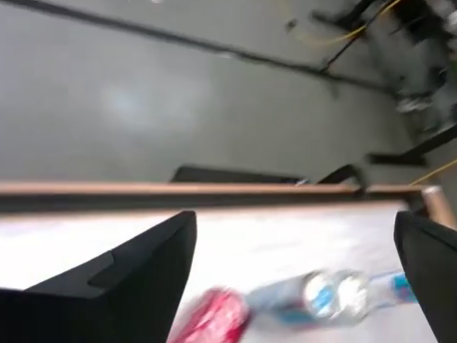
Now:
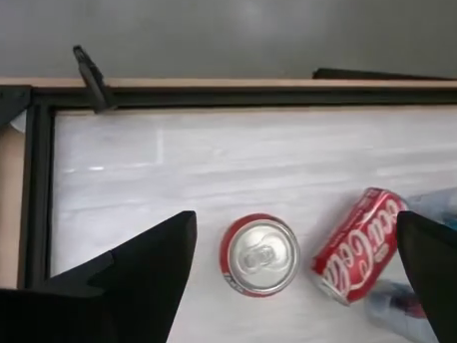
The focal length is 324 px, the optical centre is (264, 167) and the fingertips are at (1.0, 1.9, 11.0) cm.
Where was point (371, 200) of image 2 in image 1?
[208, 303]
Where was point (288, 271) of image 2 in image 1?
out of view
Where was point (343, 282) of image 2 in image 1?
out of view
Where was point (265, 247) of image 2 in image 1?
out of view
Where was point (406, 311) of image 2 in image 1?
out of view
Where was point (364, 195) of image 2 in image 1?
[203, 299]
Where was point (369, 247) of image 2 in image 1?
out of view
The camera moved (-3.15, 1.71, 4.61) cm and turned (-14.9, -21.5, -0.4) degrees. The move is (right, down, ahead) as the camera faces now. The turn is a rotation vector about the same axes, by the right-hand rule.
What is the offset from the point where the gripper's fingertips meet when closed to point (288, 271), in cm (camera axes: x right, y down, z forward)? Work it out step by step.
In image 1: out of view, so can't triangulate
Estimated depth: about 24.7 cm
Right of the camera = (x - centre x) * depth / focal length = (288 - 264) * 24.7 / 324 = 1.8 cm
Down from the camera = (y - centre y) * depth / focal length = (271 - 167) * 24.7 / 324 = 7.9 cm
From the fingertips = (right, down, depth) - fingertips = (1.8, 7.9, 24.7) - (1.0, 1.9, 11.0) = (0.8, 6.0, 13.7) cm
Would the fingertips close on that exact spot? no
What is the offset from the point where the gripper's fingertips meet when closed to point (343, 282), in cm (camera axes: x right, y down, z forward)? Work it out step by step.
In image 1: out of view, so can't triangulate
Estimated depth: about 31.1 cm
Right of the camera = (x - centre x) * depth / focal length = (343 - 264) * 31.1 / 324 = 7.6 cm
Down from the camera = (y - centre y) * depth / focal length = (282 - 167) * 31.1 / 324 = 11.0 cm
From the fingertips = (right, down, depth) - fingertips = (7.6, 11.0, 31.1) - (1.0, 1.9, 11.0) = (6.6, 9.1, 20.1) cm
Would the fingertips close on that exact spot? no
